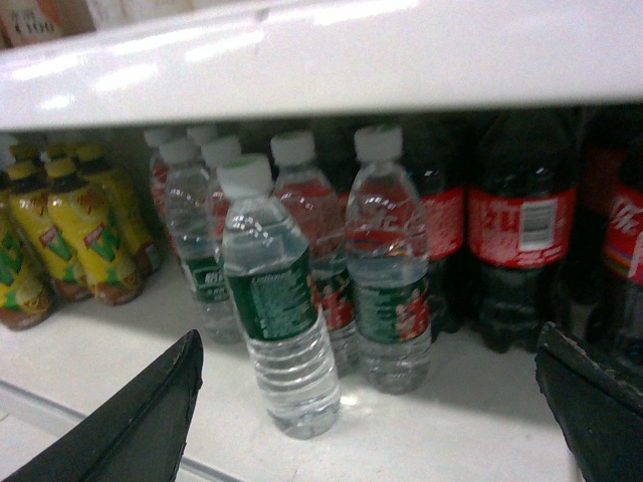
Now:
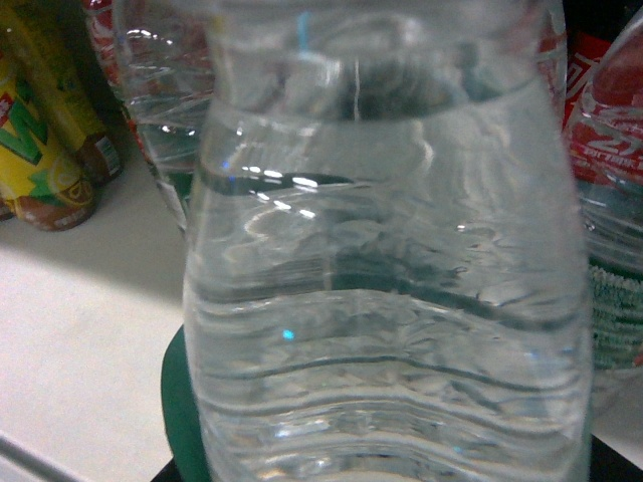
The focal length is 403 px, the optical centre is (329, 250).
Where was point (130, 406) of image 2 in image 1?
hidden
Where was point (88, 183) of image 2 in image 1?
[139, 274]
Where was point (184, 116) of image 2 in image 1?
[195, 231]
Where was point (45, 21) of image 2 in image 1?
[125, 181]
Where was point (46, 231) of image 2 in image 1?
[110, 305]
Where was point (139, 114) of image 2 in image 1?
[173, 230]
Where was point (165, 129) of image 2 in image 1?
[185, 238]
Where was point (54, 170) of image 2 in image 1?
[121, 265]
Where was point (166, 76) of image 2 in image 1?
[187, 213]
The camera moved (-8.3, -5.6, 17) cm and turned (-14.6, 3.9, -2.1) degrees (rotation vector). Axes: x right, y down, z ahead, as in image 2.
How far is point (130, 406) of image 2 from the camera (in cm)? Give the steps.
In image 1: hidden, so can't triangulate
Estimated depth ≈ 23.3 cm
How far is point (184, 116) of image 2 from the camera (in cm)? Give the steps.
In image 1: (195, 231)
Lens distortion: small
Without the rotation = (195, 231) rotated by (14.6, -3.9, 2.1) degrees = (159, 117)
Shift in x = 159 − 184 = -25 px
Pixels from centre = 159 − 329 = -170 px
Depth = (focal length × move right − pixels from centre × move ahead) / shift = (403 × (-8.3) − (-170) × 17) / (-25) = (-3344.9 − (-2890)) / (-25) = -454.9 / (-25) = 18.2 cm
